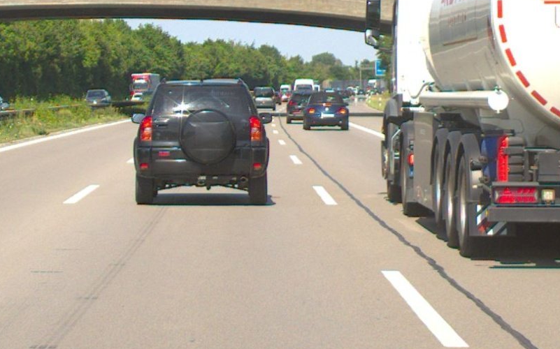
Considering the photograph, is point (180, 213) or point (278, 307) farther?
point (180, 213)

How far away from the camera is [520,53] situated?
2024 cm

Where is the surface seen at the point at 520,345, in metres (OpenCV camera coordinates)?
(1.44, 1.02, 14.35)

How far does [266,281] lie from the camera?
1875 cm

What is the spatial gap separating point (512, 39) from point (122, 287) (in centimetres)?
464

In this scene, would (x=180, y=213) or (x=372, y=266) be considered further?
(x=180, y=213)

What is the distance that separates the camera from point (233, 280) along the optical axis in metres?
18.8

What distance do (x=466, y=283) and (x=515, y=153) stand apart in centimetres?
173

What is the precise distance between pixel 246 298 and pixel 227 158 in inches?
491

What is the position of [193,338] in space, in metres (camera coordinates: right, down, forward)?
(-0.53, 0.99, 14.53)

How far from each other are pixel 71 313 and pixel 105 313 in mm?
229

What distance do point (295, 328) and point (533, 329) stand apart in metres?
1.52

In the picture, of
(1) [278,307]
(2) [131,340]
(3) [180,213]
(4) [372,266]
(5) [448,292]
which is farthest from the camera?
(3) [180,213]

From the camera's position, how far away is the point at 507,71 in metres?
21.8

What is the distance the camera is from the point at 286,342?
14.4m

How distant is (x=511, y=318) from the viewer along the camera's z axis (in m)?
16.1

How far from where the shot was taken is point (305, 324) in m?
15.4

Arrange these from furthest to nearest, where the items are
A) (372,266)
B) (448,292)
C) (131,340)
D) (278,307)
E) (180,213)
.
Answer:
(180,213), (372,266), (448,292), (278,307), (131,340)

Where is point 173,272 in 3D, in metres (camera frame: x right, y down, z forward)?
(-0.87, 0.79, 19.47)

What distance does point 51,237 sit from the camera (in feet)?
78.3

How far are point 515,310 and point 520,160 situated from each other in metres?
3.56

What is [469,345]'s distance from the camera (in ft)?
47.0

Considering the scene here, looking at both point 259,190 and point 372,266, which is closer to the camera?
point 372,266
